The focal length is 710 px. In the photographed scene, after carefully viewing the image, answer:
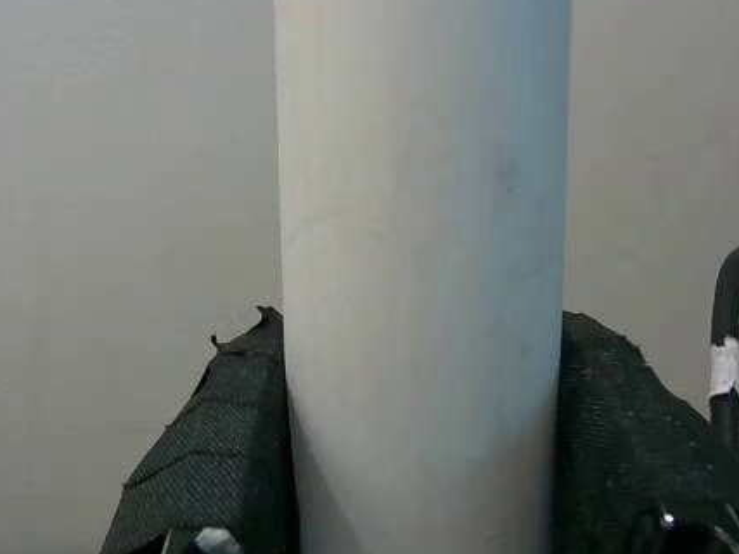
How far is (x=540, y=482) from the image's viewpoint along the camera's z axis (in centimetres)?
7.8

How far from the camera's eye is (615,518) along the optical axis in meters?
0.065

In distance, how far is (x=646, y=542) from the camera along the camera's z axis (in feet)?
0.200

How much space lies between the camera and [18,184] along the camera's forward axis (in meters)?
0.428

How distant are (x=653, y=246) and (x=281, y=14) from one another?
0.458 m

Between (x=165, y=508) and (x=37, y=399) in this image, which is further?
(x=37, y=399)

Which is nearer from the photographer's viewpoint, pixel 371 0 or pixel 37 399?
pixel 371 0

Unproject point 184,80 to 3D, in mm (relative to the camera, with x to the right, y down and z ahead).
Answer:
(-112, -119, 425)

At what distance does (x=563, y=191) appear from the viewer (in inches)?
2.94

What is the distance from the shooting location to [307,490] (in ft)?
0.259

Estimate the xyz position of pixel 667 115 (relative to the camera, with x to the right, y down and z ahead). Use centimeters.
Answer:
(19.4, -10.6, 46.1)

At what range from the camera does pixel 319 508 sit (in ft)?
0.255

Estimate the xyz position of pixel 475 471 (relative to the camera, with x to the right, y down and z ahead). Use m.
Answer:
(0.011, 0.020, 0.073)

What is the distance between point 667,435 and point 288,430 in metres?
0.040

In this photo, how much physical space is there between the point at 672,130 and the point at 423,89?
451 mm

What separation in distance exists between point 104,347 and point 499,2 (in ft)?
1.482

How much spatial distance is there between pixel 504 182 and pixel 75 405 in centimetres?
46.7

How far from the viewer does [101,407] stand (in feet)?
1.571

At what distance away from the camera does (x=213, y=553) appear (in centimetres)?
6.0

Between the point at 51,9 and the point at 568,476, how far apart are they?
42.8 cm
